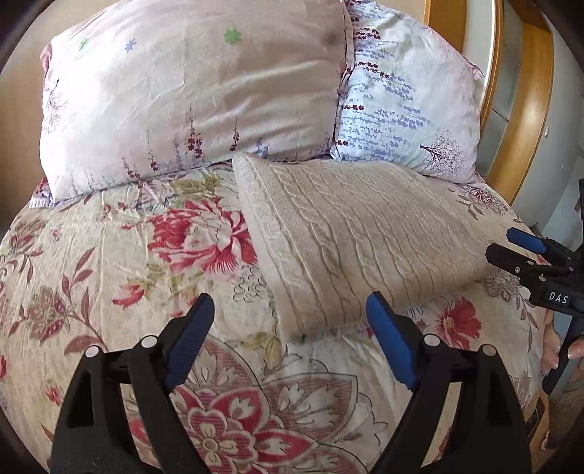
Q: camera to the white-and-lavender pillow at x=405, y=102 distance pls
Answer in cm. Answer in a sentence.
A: In camera coordinates, the white-and-lavender pillow at x=405, y=102 has a depth of 30.3 cm.
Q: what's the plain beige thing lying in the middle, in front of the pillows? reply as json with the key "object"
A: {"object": "a folded beige cloth"}
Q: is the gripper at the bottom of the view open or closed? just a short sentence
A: the gripper is open, with its two fingers spread apart.
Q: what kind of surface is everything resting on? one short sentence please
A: everything is on a bed with a floral cover.
